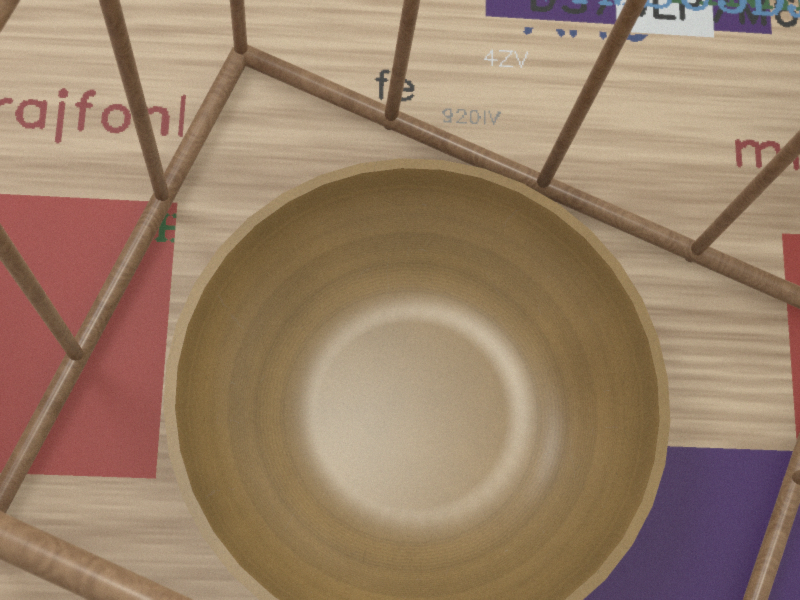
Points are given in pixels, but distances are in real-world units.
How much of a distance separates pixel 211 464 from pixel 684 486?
0.137m

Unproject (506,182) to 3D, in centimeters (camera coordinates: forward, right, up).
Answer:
(35.1, 3.0, 3.3)

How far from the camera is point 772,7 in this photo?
410 mm

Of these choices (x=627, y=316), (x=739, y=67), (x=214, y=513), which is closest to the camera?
(x=214, y=513)

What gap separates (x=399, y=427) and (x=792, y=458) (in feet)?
0.377

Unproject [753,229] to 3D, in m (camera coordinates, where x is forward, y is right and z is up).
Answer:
(0.387, 0.110, 0.022)

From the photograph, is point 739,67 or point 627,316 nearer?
point 627,316

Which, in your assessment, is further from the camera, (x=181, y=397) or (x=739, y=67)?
(x=739, y=67)

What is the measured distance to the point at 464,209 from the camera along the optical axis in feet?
1.178

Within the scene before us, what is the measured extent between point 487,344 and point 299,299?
5.7 centimetres

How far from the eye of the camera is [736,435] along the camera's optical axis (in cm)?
36.7

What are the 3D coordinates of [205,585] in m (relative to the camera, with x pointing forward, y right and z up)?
(0.342, -0.054, -0.079)

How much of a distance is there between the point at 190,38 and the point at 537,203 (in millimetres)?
124

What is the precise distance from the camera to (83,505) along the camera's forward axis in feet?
1.134

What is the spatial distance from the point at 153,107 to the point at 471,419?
0.136 metres

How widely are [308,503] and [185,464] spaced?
0.041 meters

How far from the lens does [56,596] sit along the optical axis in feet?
1.109

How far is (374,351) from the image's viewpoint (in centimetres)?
36.1

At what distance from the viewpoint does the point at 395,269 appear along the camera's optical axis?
0.366m

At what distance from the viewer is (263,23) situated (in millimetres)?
393

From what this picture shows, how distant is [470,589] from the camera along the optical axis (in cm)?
33.5

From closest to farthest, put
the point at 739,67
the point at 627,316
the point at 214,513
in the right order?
the point at 214,513
the point at 627,316
the point at 739,67
